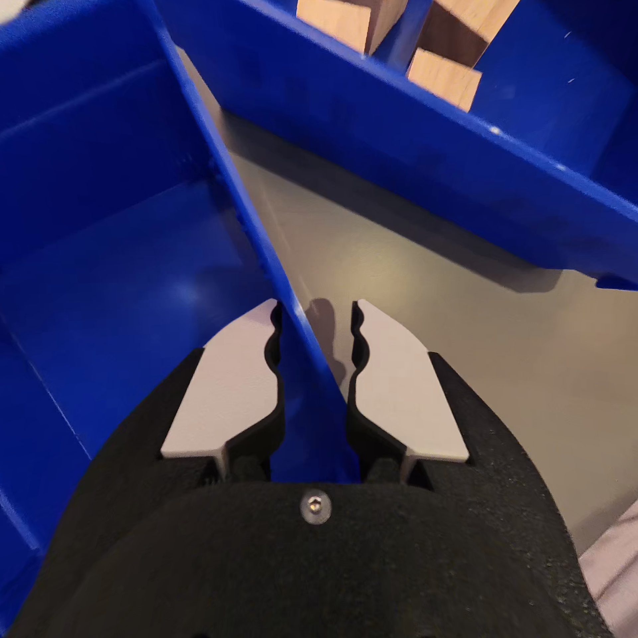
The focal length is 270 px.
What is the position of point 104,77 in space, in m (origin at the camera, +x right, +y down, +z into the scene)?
(-0.085, -0.096, 0.106)

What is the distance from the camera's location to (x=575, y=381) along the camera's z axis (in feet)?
0.715

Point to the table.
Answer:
(431, 345)

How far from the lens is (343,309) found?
203 millimetres

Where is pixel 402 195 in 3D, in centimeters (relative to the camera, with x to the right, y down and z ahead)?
(5.8, -8.6, 18.6)

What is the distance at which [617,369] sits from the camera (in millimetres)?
218

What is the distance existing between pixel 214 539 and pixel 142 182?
19.6 centimetres

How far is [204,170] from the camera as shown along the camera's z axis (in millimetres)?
180

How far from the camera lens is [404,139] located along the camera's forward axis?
120mm

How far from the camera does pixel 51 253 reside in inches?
7.34

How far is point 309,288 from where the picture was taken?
0.655 ft

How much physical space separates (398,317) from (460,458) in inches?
5.90

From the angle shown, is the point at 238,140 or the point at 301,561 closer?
the point at 301,561

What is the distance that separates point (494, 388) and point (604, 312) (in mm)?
104

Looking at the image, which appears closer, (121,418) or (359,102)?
(359,102)

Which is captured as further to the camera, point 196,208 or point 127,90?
point 196,208

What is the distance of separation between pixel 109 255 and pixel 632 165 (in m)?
0.356

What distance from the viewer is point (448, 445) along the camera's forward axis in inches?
2.54
